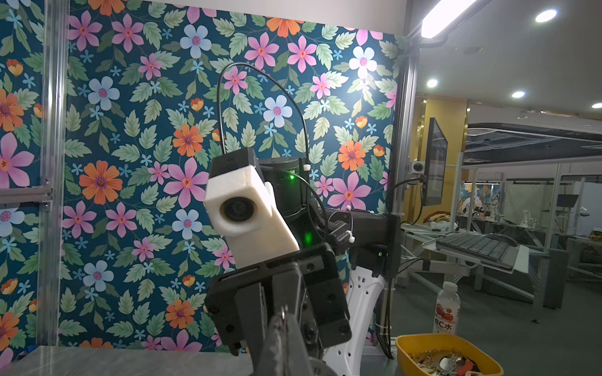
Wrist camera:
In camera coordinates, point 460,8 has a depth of 0.57 metres.
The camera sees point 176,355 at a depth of 0.61 metres.
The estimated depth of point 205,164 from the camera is 0.69 metres.
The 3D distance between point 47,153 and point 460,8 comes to 1.11 metres.
